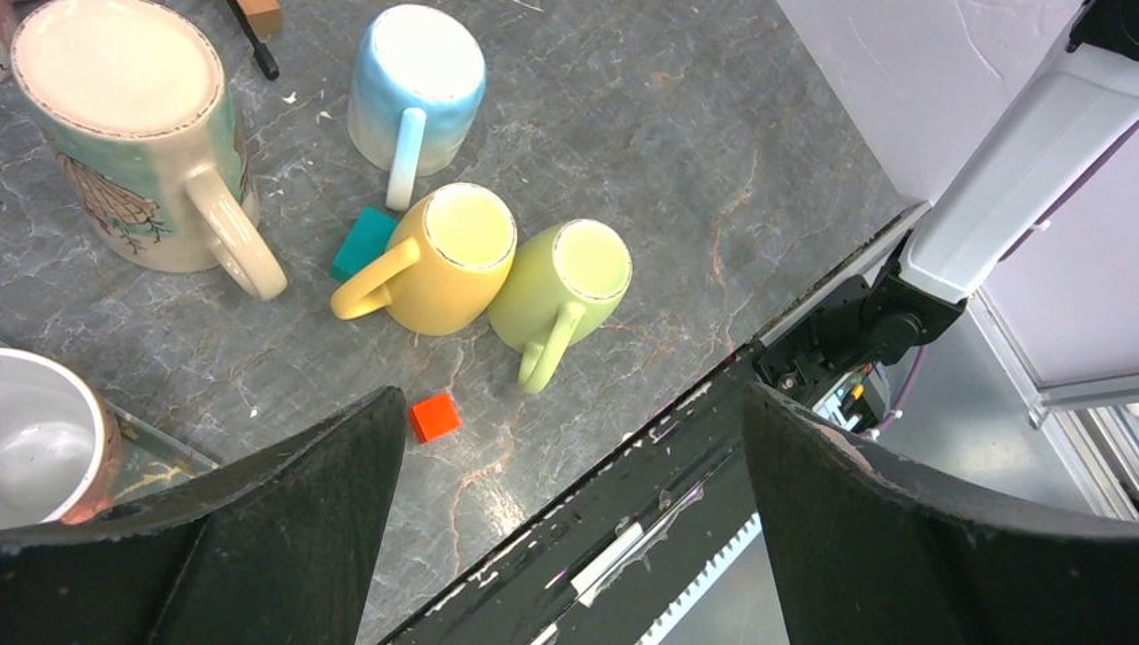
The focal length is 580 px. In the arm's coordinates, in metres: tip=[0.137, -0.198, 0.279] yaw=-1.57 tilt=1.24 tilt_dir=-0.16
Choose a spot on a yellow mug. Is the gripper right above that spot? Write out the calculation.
Yellow mug: at (437, 276)
Where the gripper would land: (400, 471)
Offset right in the image ≈ -0.003 m
Offset up in the image ≈ 0.105 m
Image right, in the arm's axes = (cos(yaw), sin(yaw)) = (cos(-1.57), sin(-1.57)) = (0.001, -1.000)
Image up, in the arm's axes = (-sin(yaw), cos(yaw)) = (1.000, 0.001)
Move = offset right × image right + offset up × image up = -0.003 × (0.001, -1.000) + 0.105 × (1.000, 0.001) = (0.105, 0.003) m
Goal = tip + move = (0.137, -0.198) + (0.105, 0.003) = (0.242, -0.195) m
Length of the move = √(0.105² + 0.003²) = 0.105 m
Lined up (within 0.02 m)? 0.105 ≥ 0.02, so no
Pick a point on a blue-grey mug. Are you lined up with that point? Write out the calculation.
Blue-grey mug: at (421, 66)
Where the gripper would land: (400, 471)
Offset right in the image ≈ -0.025 m (measured parallel to the ground, though from here the point appears right of the landing spot)
Offset up in the image ≈ 0.244 m
Image right, in the arm's axes = (cos(yaw), sin(yaw)) = (cos(-1.57), sin(-1.57)) = (0.001, -1.000)
Image up, in the arm's axes = (-sin(yaw), cos(yaw)) = (1.000, 0.001)
Move = offset right × image right + offset up × image up = -0.025 × (0.001, -1.000) + 0.244 × (1.000, 0.001) = (0.244, 0.025) m
Goal = tip + move = (0.137, -0.198) + (0.244, 0.025) = (0.381, -0.173) m
Length of the move = √(0.244² + 0.025²) = 0.245 m
Lined up (within 0.02 m)? 0.245 ≥ 0.02, so no
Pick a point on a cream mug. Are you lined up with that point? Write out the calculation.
Cream mug: at (140, 126)
Where the gripper would land: (400, 471)
Offset right in the image ≈ -0.143 m
Offset up in the image ≈ 0.128 m
Image right, in the arm's axes = (cos(yaw), sin(yaw)) = (cos(-1.57), sin(-1.57)) = (0.001, -1.000)
Image up, in the arm's axes = (-sin(yaw), cos(yaw)) = (1.000, 0.001)
Move = offset right × image right + offset up × image up = -0.143 × (0.001, -1.000) + 0.128 × (1.000, 0.001) = (0.128, 0.143) m
Goal = tip + move = (0.137, -0.198) + (0.128, 0.143) = (0.265, -0.055) m
Length of the move = √(0.128² + 0.143²) = 0.192 m
Lined up (within 0.02 m)? 0.192 ≥ 0.02, so no
